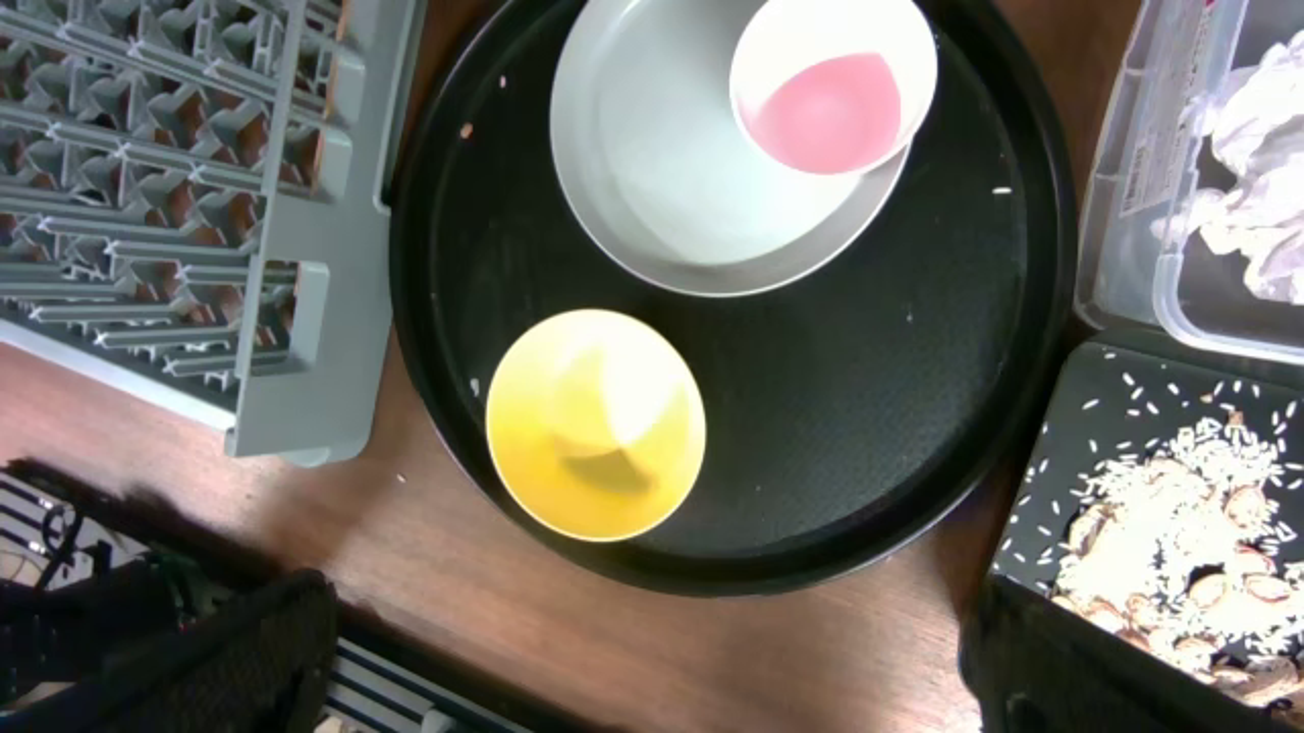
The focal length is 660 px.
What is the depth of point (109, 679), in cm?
6.2
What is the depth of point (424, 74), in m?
0.405
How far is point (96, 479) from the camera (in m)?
0.521
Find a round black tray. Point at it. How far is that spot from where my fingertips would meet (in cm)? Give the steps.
Where the fingertips would meet: at (644, 607), depth ≈ 9.5 cm
Round black tray: at (871, 367), depth ≈ 34.7 cm
Ahead = object depth - fingertip depth = 34.7 - 9.5 = 25.2 cm
Right of the fingertips ≈ 11.8 cm
Down from the fingertips ≈ -3.3 cm
Total distance = sqrt(ahead^2 + right^2 + down^2) = sqrt(25.2^2 + 11.8^2 + (-3.3)^2) = 28.0 cm
